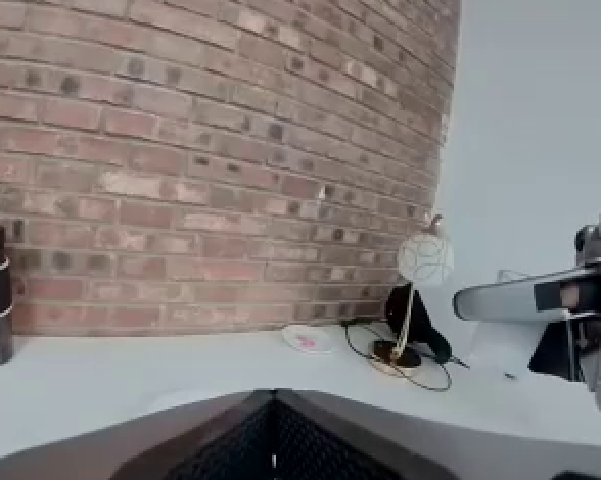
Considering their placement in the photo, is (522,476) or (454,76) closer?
(522,476)

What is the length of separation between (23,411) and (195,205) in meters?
0.506

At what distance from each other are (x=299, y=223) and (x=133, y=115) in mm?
474

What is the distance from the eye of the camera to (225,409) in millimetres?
91

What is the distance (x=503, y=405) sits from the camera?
2.190 ft

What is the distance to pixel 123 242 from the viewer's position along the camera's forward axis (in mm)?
579

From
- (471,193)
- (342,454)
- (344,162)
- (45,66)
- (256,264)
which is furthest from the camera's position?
(471,193)

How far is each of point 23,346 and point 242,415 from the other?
2.196ft

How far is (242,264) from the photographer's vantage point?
748mm

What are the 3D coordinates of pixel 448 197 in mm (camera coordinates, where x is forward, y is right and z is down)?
(1099, 551, -159)

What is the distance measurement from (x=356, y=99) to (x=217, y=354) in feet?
2.504

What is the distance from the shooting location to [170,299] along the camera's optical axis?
26.14 inches

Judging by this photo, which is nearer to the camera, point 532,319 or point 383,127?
point 532,319

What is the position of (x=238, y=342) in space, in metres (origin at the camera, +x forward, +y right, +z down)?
(0.741, -0.154, 0.258)

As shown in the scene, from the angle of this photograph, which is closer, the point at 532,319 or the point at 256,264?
the point at 532,319

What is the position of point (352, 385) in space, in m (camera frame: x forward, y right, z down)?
(0.660, 0.122, 0.328)

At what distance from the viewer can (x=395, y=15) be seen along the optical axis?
84.3 centimetres

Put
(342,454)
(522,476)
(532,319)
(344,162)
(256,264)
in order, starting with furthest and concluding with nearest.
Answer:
(344,162) > (256,264) > (532,319) > (342,454) > (522,476)

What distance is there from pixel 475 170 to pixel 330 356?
810 mm

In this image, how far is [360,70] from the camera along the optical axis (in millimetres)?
814

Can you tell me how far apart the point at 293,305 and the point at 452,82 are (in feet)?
3.323

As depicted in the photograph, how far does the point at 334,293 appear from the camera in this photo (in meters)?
0.946

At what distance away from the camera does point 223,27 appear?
588mm
